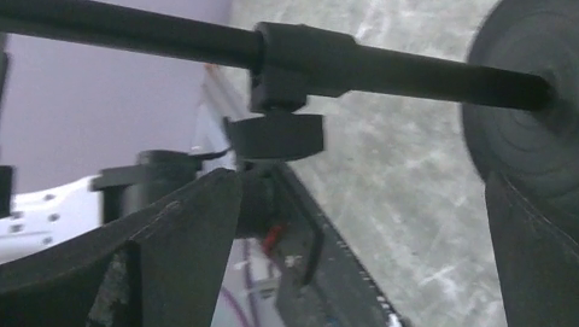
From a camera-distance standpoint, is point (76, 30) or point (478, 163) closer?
point (76, 30)

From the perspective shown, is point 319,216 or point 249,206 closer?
point 319,216

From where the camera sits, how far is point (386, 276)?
0.359 metres

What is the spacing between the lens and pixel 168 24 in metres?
0.156

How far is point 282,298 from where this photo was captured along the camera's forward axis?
0.509m

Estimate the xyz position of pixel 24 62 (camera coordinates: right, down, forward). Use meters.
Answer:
(-0.309, -0.122, 0.671)

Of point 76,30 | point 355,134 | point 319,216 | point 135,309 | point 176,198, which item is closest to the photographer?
point 135,309

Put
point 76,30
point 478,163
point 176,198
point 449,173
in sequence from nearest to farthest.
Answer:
point 176,198 < point 76,30 < point 478,163 < point 449,173

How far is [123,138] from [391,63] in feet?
2.106

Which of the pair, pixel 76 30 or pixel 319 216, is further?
pixel 319 216

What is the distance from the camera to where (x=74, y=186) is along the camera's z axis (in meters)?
0.457

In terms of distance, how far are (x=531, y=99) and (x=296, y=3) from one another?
1.070 ft

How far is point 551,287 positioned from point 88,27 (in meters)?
0.132

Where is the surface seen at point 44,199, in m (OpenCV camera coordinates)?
(-0.191, 0.027, 0.456)

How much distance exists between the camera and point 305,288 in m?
0.463

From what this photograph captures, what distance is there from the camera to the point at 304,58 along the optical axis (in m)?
0.161

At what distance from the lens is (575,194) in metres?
0.202

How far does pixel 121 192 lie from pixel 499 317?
1.012ft

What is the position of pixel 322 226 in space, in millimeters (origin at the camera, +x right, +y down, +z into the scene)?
(29, 52, 444)

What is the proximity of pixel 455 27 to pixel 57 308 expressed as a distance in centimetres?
27.0

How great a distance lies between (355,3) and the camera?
1.295 feet

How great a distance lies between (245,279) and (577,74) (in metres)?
0.449

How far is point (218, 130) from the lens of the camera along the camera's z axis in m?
0.697
